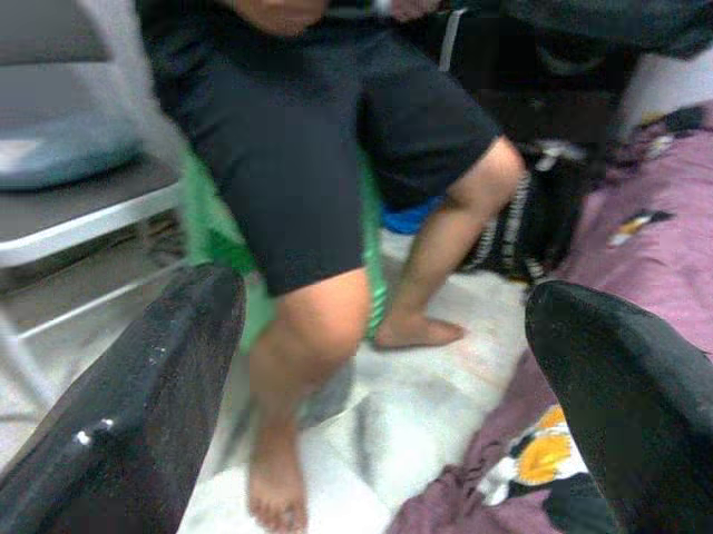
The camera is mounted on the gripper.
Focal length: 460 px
Q: which is deeper the surface at [453, 413] or the surface at [529, 196]
Answer in a sentence.
A: Between the surface at [453, 413] and the surface at [529, 196], the one lying at greater depth is the surface at [529, 196].
Q: Estimate the camera's range to the surface at [608, 306]. A rough figure will do. Answer in a sentence.
A: By my estimate, the surface at [608, 306] is 78 mm from the camera.
Q: How far into the scene is the surface at [541, 481], counting from the camera? A rough figure will do. Answer in a sentence.
A: The camera is separated from the surface at [541, 481] by 462 mm.
Q: Guess how far the surface at [485, 403] is from the lens. A rough figure will do. Answer in a sentence.
A: The z-distance from the camera to the surface at [485, 403] is 965 mm.
Q: The surface at [403, 501] or the surface at [603, 237], which one's closer? Answer in a sentence.
A: Between the surface at [603, 237] and the surface at [403, 501], the one that comes first in depth is the surface at [403, 501].
Q: What is the direct line distance between the surface at [453, 413] and the surface at [608, 306]? A rough figure will do. Answer in a sentence.
A: The segment joining the surface at [453, 413] and the surface at [608, 306] has a length of 926 mm.
Q: I want to know how far the surface at [541, 481] is from the surface at [485, 403]. A rough figure will do. Answer in a sentence.
A: The vector from the surface at [541, 481] to the surface at [485, 403] has a length of 515 mm.
